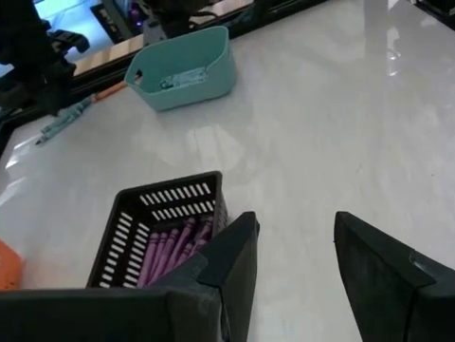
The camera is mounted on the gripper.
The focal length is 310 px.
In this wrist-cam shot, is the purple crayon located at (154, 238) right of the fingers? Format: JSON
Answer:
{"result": false}
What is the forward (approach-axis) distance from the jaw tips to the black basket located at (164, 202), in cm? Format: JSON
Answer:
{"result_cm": 19.3}
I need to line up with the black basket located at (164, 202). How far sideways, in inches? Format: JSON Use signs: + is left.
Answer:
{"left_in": 4.6}
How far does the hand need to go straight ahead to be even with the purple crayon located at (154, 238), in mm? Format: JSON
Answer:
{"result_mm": 179}
